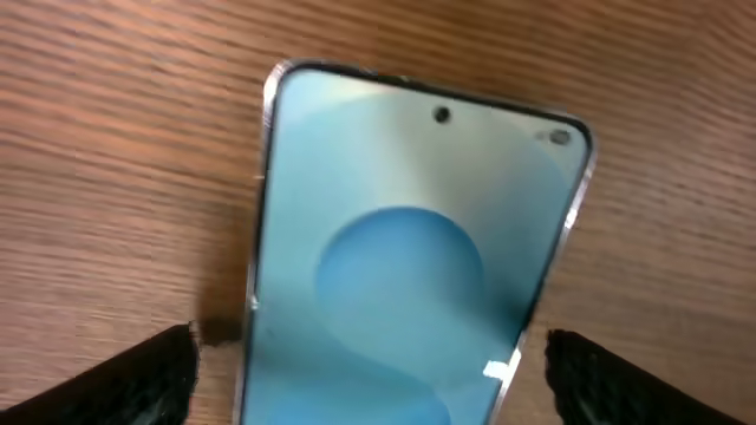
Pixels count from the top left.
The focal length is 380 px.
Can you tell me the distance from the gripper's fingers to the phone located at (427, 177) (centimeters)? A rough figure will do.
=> 4 cm
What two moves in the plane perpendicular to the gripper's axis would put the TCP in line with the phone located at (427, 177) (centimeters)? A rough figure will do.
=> right by 1 cm / up by 4 cm
